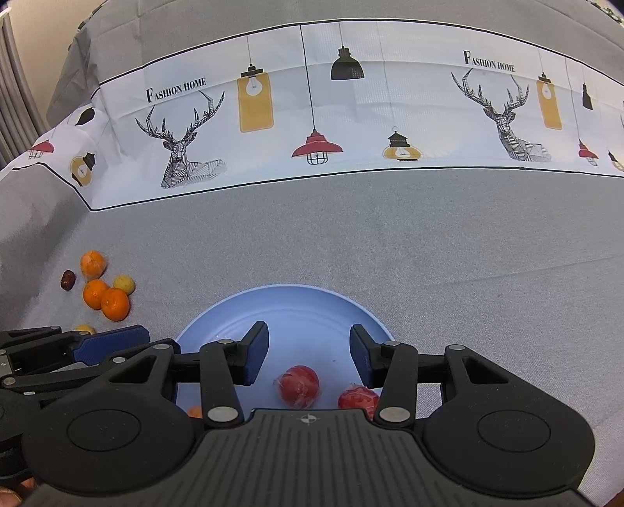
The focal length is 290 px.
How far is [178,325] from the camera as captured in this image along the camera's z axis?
269 millimetres

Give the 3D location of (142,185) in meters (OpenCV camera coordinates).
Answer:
(-0.305, -0.142, 0.459)

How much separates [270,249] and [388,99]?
33.5 cm

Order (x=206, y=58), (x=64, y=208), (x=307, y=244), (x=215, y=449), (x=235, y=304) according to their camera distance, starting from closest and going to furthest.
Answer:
(x=215, y=449) → (x=235, y=304) → (x=307, y=244) → (x=64, y=208) → (x=206, y=58)

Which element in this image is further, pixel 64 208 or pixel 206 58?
pixel 206 58

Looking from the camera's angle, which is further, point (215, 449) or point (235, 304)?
point (235, 304)

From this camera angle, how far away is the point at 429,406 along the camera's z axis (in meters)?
0.18

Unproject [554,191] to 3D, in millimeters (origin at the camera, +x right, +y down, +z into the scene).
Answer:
(398, -116, 338)

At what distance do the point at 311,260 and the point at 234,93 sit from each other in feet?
1.17

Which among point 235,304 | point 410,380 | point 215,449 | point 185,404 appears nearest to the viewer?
point 215,449

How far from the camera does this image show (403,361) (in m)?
0.08

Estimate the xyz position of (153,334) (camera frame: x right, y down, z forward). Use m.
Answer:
(-0.161, 0.074, 0.264)

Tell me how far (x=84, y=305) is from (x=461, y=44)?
0.74m

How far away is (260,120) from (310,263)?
301mm

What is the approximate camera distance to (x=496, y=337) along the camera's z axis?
215 millimetres

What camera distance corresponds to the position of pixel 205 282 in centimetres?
30.4

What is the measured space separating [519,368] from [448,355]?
0.18 m

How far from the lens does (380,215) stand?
0.34 m

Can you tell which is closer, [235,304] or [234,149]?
[235,304]

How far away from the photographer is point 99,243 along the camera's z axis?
1.227ft

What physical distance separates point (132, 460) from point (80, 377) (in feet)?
0.29

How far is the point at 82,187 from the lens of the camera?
1.324ft

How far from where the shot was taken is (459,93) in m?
0.41
